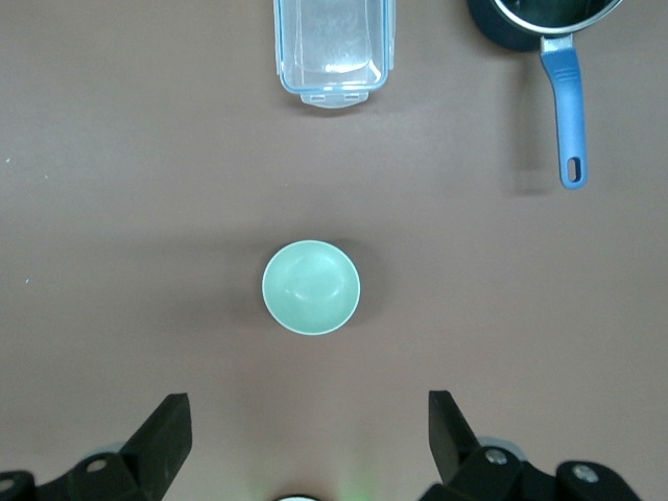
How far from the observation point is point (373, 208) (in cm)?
57.8

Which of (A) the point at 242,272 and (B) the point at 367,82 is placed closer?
(B) the point at 367,82

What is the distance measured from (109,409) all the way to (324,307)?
0.40 m

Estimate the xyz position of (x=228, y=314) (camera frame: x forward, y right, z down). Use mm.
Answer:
(618, -166, 96)

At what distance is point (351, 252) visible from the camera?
1.942 feet

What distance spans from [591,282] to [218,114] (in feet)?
1.91

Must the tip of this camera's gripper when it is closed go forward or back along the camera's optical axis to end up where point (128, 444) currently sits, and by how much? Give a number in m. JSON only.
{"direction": "back", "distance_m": 0.048}

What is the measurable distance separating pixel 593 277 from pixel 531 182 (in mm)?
167

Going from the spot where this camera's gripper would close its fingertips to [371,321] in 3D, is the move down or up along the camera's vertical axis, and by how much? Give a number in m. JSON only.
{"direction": "down", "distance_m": 0.046}

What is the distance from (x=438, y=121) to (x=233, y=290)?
383mm

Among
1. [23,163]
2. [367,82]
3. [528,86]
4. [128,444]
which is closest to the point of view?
[128,444]

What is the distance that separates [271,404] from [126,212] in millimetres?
368

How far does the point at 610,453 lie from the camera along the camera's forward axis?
623 millimetres

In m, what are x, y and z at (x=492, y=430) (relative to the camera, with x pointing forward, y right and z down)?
(0.625, 0.242, 0.278)

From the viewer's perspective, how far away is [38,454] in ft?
2.21

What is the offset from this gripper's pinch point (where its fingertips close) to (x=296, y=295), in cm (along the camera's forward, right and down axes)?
(43.6, -4.8, 0.5)

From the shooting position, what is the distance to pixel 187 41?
1.787ft

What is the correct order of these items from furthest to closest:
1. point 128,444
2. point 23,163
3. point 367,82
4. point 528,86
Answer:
point 23,163, point 528,86, point 367,82, point 128,444

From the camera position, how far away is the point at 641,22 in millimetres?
511

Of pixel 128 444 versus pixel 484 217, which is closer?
pixel 128 444

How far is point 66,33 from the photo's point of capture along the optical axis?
0.55 metres

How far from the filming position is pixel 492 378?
0.61 meters

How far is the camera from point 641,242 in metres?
0.56

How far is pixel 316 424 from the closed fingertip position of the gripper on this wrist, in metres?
0.52

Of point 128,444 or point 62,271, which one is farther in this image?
point 62,271

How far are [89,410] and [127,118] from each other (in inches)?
18.57

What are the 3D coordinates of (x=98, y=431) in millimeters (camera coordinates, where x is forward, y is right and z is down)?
(662, -394, 297)
